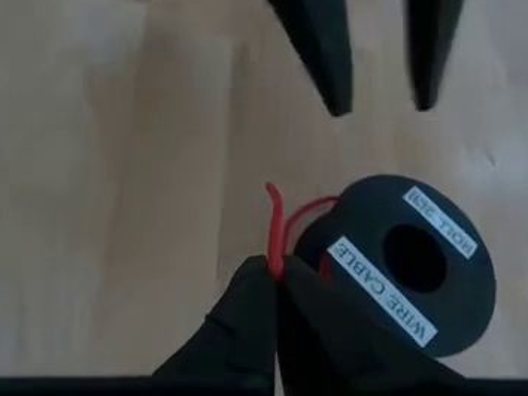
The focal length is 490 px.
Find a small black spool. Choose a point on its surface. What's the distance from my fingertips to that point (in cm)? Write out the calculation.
Where the fingertips would meet: pixel (275, 274), depth ~ 10.9 cm
Small black spool: pixel (404, 226), depth ~ 17.7 cm
Forward = object depth - fingertip depth = 17.7 - 10.9 = 6.8 cm
Right of the fingertips ~ 5.4 cm
Down from the fingertips ~ -0.6 cm
Distance = sqrt(forward**2 + right**2 + down**2) = sqrt(6.8**2 + 5.4**2 + (-0.6)**2) = 8.7 cm
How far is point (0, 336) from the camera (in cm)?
15.4
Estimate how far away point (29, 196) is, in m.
0.177
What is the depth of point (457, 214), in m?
0.184
